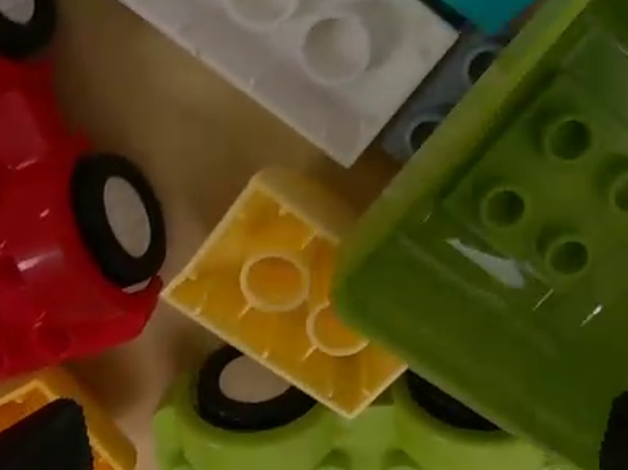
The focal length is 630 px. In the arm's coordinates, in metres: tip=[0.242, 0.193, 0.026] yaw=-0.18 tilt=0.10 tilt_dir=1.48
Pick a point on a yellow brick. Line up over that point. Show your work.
Yellow brick: at (278, 278)
Going straight down, the gripper lands at: (349, 346)
Offset right in the image ≈ -0.014 m
Offset up in the image ≈ 0.011 m
Image right, in the arm's axes = (cos(yaw), sin(yaw)) = (cos(-0.18), sin(-0.18)) = (0.984, -0.179)
Image up, in the arm's axes = (-sin(yaw), cos(yaw)) = (0.179, 0.984)
Move = offset right × image right + offset up × image up = -0.014 × (0.984, -0.179) + 0.011 × (0.179, 0.984) = (-0.012, 0.013) m
Target = tip + move = (0.242, 0.193) + (-0.012, 0.013) = (0.230, 0.206) m
Length of the move = √((-0.012)² + 0.013²) = 0.018 m
Lined up before the move (within 0.02 m)? 0.018 < 0.02, so yes
